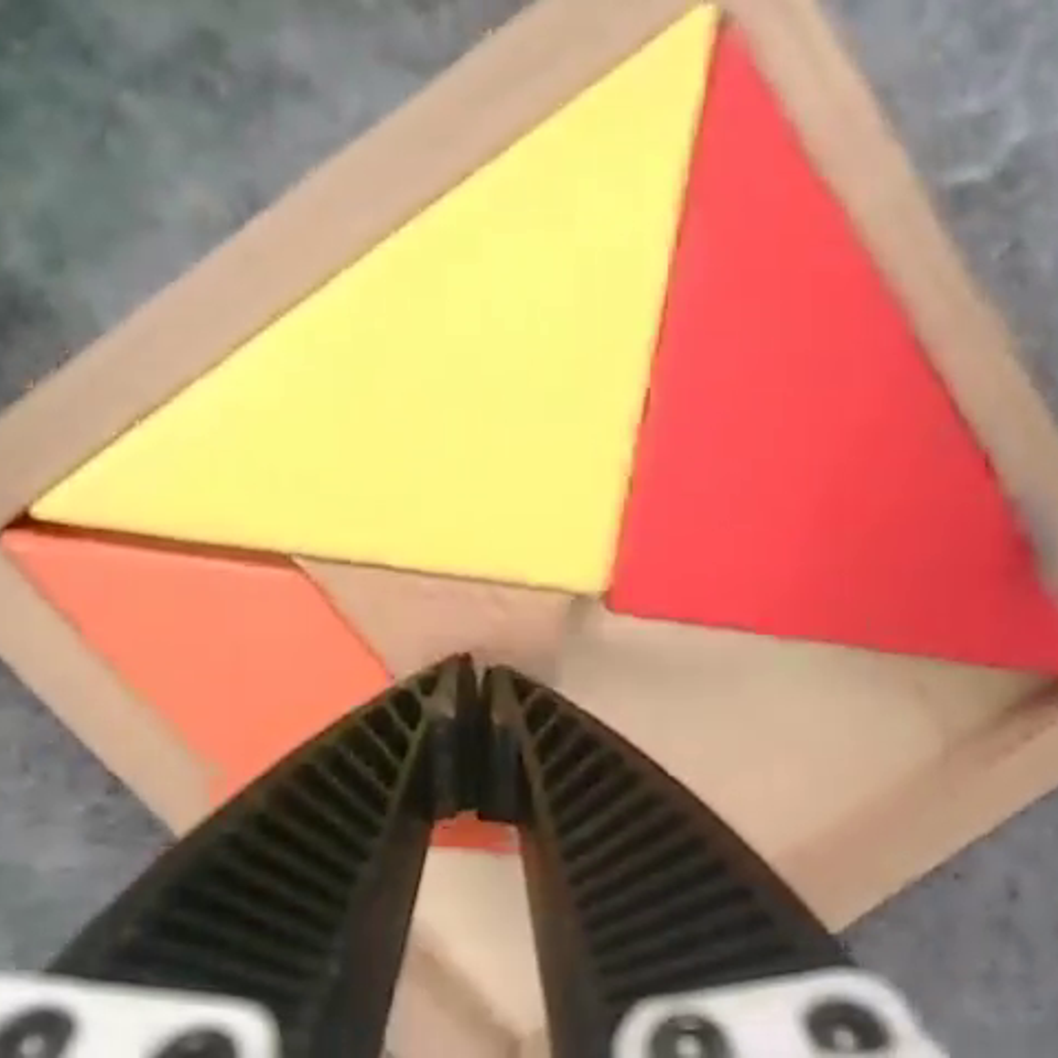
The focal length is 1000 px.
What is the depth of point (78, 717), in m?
0.135
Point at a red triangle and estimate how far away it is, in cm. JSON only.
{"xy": [818, 497], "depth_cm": 13.6}
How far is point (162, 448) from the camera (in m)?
0.127
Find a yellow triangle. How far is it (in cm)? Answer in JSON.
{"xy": [435, 417], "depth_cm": 12.9}
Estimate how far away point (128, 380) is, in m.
0.125
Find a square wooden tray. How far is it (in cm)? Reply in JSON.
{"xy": [876, 761], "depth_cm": 15.1}
